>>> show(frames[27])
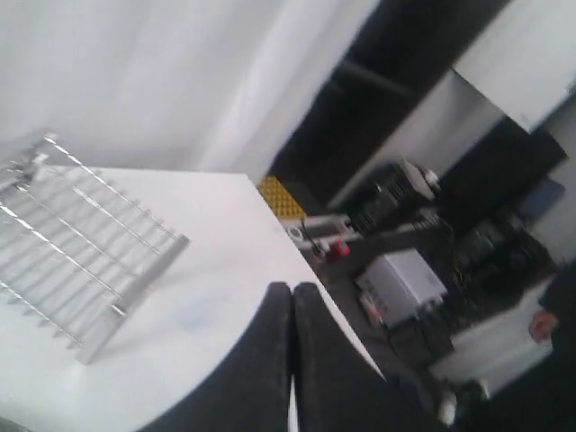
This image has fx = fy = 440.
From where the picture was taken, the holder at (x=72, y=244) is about 0.6m away.
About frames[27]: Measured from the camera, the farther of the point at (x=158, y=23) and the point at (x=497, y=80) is the point at (x=497, y=80).
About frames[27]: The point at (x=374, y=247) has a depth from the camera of 3.1m.
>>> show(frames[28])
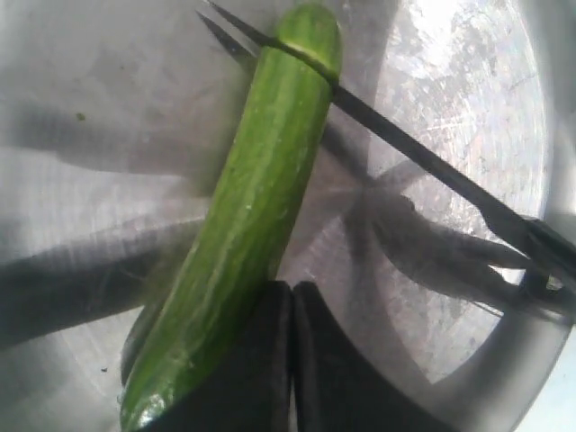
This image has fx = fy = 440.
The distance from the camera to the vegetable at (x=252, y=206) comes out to 0.1m.
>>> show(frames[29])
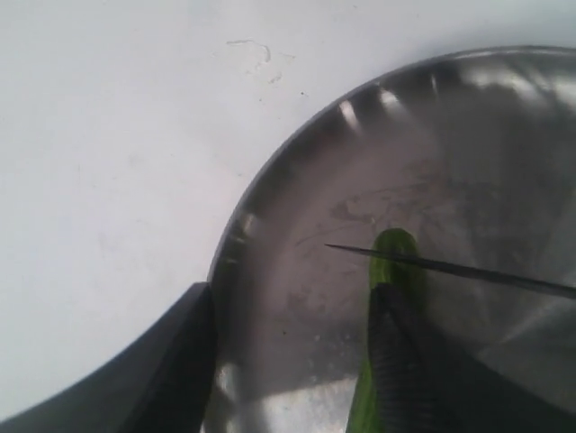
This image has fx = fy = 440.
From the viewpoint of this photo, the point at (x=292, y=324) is 0.2m away.
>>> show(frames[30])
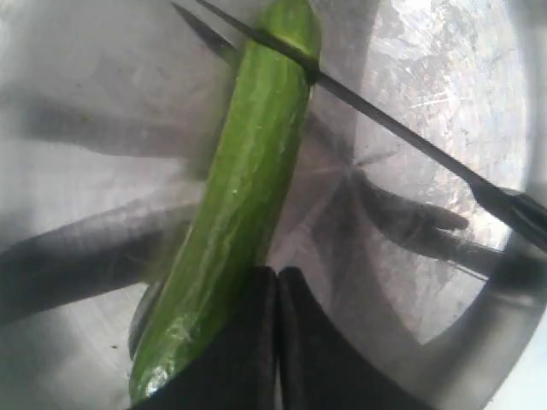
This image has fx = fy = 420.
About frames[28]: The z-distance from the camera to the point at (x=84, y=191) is 0.1m.
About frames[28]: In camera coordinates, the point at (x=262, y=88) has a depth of 0.1m.
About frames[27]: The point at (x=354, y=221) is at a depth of 3.1m.
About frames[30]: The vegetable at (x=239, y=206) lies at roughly 0.1m from the camera.
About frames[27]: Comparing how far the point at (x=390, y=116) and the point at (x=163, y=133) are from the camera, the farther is the point at (x=390, y=116).
